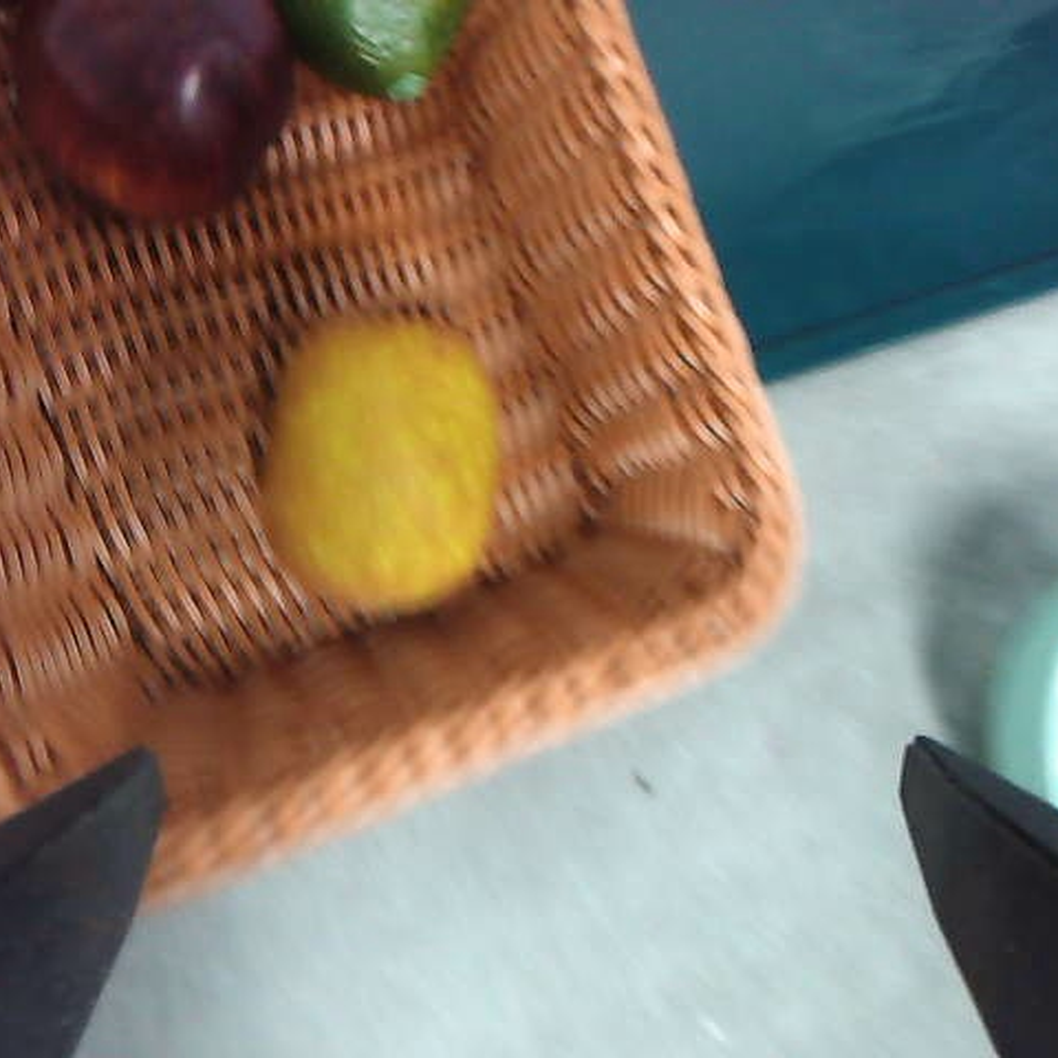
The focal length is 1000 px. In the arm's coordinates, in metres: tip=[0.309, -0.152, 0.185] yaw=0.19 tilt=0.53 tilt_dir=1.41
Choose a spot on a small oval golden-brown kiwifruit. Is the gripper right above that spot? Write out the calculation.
Small oval golden-brown kiwifruit: pixel (384, 463)
Going straight down, the gripper lands at: (452, 726)
Offset right in the picture ≈ -0.015 m
Offset up in the picture ≈ 0.059 m
Picture right, in the arm's axes = (cos(yaw), sin(yaw)) = (cos(0.19), sin(0.19)) = (0.982, 0.189)
Picture up, in the arm's axes = (-sin(yaw), cos(yaw)) = (-0.189, 0.982)
Move = offset right · picture right + offset up · picture up = -0.015 · (0.982, 0.189) + 0.059 · (-0.189, 0.982) = (-0.026, 0.055) m
Goal = tip + move = (0.309, -0.152) + (-0.026, 0.055) = (0.283, -0.097) m
Length of the move = √((-0.026)² + 0.055²) = 0.061 m
Lined up (within 0.02 m)? 0.061 ≥ 0.02, so no
